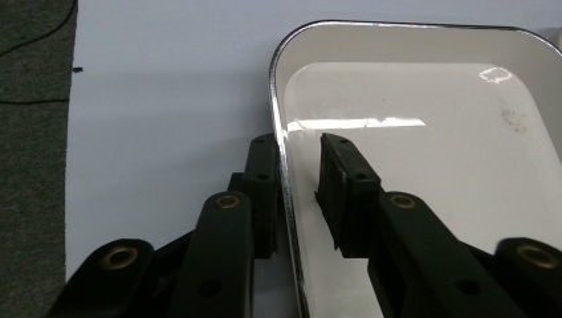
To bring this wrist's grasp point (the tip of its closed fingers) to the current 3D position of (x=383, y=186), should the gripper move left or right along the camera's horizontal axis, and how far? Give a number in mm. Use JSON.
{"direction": "right", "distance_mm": 30}

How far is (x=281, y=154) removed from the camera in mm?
89

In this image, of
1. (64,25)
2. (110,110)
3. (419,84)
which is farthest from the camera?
(64,25)

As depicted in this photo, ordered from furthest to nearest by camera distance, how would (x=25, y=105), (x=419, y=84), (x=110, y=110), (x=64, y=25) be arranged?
1. (x=64, y=25)
2. (x=25, y=105)
3. (x=419, y=84)
4. (x=110, y=110)

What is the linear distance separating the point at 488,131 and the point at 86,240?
6.84 inches

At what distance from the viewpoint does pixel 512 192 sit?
0.130 meters

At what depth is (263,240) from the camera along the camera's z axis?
0.241ft

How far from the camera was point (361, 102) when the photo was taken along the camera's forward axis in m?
0.128

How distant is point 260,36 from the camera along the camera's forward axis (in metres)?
0.129

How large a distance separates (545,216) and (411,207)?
107 millimetres

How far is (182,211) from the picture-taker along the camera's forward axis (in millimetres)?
101

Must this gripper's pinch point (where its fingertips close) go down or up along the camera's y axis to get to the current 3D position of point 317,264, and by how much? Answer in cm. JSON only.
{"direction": "down", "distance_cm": 3.6}

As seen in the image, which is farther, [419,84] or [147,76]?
[419,84]

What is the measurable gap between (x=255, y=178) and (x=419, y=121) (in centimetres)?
9.3

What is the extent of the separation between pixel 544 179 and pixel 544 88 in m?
0.047

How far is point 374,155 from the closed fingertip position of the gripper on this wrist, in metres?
0.031

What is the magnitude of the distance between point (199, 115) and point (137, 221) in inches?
1.76

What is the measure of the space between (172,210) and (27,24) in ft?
3.500

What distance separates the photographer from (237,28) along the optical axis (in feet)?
0.419

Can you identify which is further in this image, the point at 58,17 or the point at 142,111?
the point at 58,17

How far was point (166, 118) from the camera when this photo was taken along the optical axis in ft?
0.361

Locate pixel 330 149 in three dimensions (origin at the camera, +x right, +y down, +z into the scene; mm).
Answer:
(16, -3, 91)

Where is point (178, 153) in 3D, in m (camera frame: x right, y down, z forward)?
(-0.038, -0.002, 0.107)

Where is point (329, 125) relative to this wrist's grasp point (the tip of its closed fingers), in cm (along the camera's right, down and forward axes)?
(1.0, -1.6, 0.9)

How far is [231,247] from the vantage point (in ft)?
0.181

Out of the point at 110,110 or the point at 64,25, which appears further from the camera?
the point at 64,25

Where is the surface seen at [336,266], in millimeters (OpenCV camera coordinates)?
(20, 40, 105)
